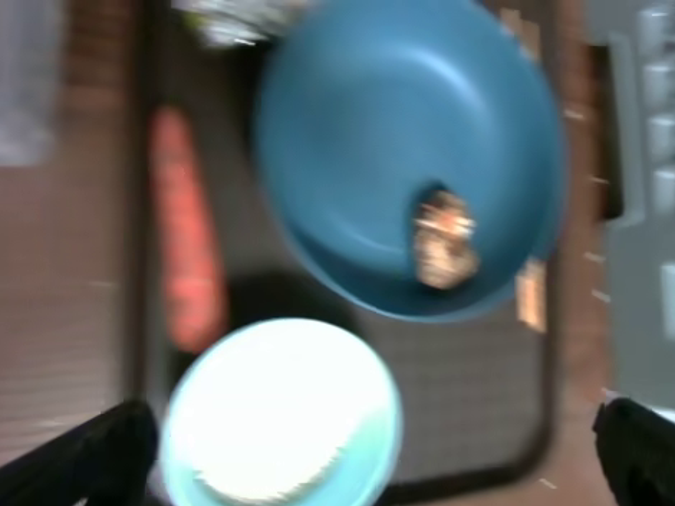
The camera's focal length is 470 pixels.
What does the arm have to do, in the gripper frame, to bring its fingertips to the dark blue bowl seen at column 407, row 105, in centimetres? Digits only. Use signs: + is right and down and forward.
1.9, -2.6, 26.6

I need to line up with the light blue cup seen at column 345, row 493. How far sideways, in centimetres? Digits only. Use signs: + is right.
-1.9

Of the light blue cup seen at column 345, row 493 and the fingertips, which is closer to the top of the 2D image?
the fingertips

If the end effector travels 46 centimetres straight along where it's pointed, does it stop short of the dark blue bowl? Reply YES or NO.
NO

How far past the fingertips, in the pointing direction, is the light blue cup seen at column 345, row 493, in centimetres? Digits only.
10.8

